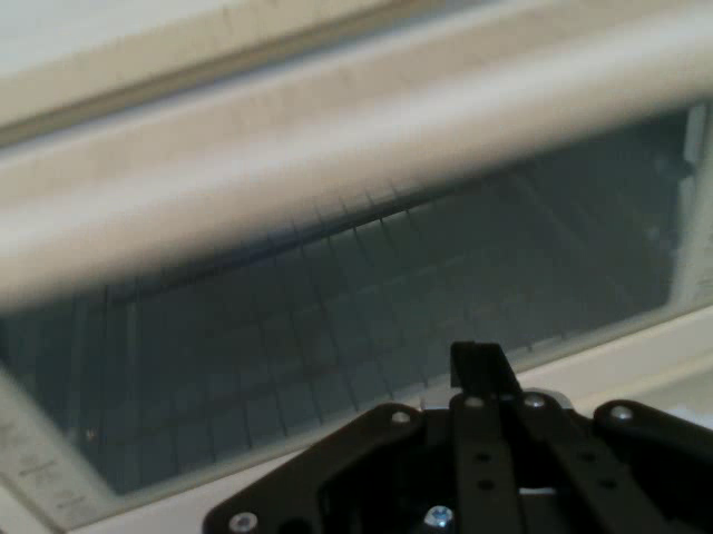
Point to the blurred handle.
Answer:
[334,168]

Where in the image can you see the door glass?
(334, 333)

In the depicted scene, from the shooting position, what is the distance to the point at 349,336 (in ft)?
1.537

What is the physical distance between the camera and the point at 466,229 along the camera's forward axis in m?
0.534

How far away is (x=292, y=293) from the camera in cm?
51.3
